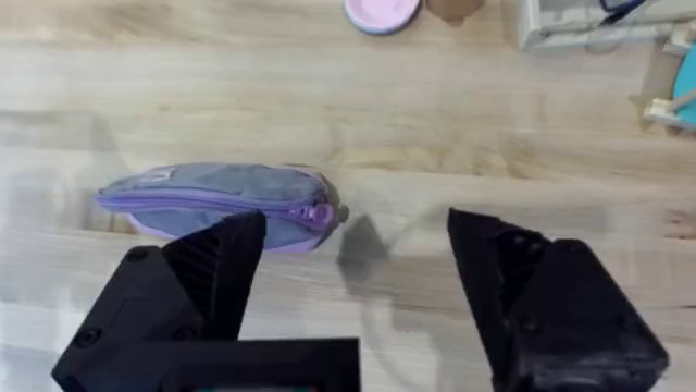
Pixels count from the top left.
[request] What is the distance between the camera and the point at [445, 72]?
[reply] Depth: 16.3 inches.
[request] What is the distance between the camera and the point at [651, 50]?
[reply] Depth: 15.1 inches.
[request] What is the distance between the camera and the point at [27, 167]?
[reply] Depth: 18.9 inches.
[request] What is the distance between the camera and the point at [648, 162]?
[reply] Depth: 14.7 inches.
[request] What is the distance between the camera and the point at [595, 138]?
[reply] Depth: 15.1 inches.
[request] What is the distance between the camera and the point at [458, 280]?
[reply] Depth: 15.2 inches.
